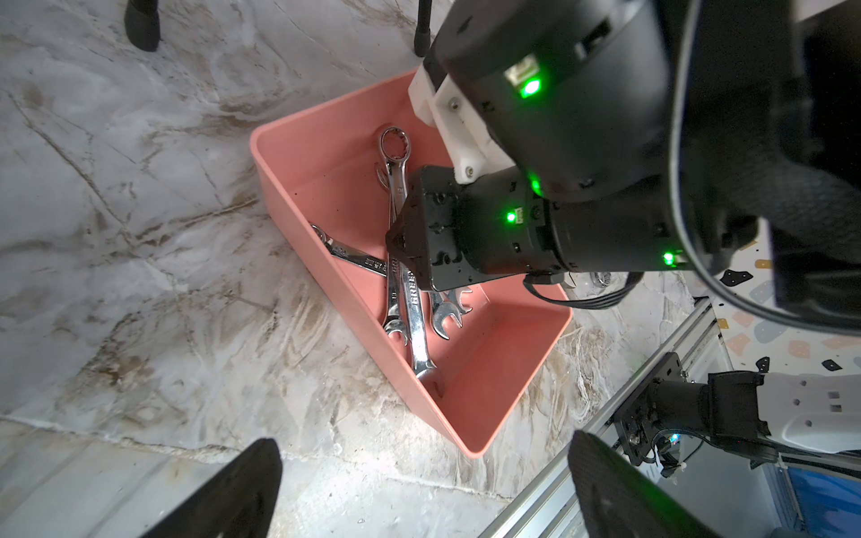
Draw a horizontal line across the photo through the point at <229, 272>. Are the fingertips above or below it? Below
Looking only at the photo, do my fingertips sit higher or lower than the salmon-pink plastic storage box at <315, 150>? Lower
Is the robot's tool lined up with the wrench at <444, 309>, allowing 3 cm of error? No
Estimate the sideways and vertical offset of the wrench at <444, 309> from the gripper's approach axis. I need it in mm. 17 mm right, 66 mm down
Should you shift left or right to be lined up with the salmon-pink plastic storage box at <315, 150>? Left
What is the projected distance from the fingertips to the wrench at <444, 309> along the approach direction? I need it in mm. Around 183 mm
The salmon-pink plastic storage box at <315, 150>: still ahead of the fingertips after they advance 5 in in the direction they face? Yes
